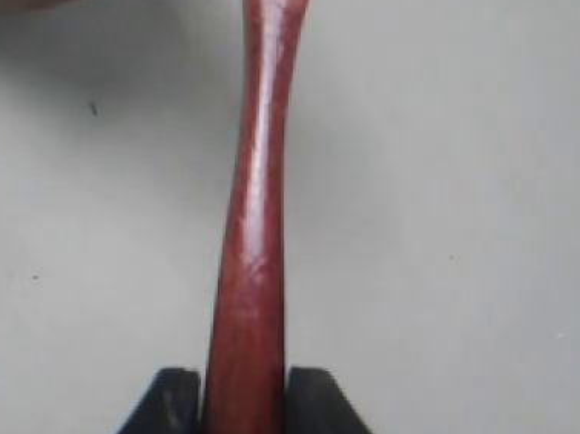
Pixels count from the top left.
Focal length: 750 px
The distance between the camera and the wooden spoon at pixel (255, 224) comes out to 11.0 cm.
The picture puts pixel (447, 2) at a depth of 32.6 cm.
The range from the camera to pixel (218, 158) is 26.1 cm.
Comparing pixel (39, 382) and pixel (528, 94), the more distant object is pixel (528, 94).
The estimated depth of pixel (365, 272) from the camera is 30.9 cm.
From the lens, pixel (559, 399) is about 40.3 cm away.
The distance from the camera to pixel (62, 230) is 22.8 cm.
